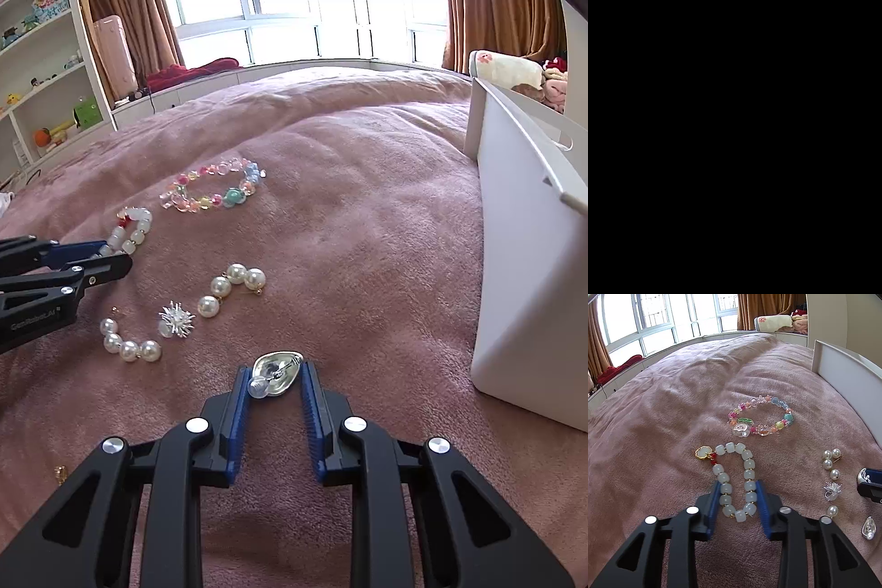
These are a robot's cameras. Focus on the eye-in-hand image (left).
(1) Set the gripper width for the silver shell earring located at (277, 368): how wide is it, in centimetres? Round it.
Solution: approximately 2 cm
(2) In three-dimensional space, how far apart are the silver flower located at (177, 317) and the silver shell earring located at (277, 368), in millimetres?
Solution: approximately 62 mm
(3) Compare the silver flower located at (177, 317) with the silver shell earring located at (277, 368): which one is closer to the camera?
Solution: the silver shell earring
